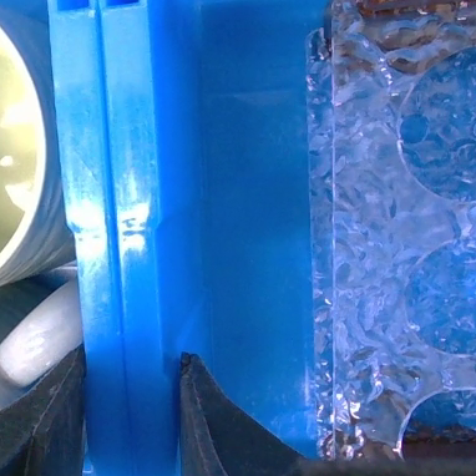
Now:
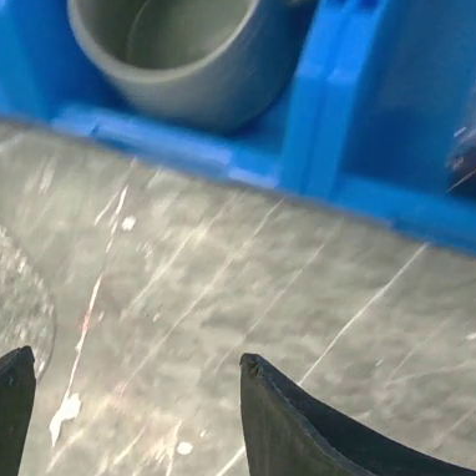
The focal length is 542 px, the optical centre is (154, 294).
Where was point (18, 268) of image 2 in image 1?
out of view
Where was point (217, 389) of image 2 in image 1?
out of view
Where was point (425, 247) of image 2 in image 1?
out of view
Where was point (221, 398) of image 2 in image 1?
out of view
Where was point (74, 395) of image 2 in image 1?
out of view
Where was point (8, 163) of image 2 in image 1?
out of view
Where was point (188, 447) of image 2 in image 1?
out of view
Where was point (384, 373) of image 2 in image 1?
out of view
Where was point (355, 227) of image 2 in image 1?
out of view
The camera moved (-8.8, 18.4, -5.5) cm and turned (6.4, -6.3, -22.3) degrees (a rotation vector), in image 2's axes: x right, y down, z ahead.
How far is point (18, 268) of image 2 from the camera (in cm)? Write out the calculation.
In image 1: out of view, so can't triangulate
Estimated depth ~ 36.4 cm
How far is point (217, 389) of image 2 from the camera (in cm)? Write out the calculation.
In image 1: out of view, so can't triangulate
Estimated depth ~ 32.4 cm
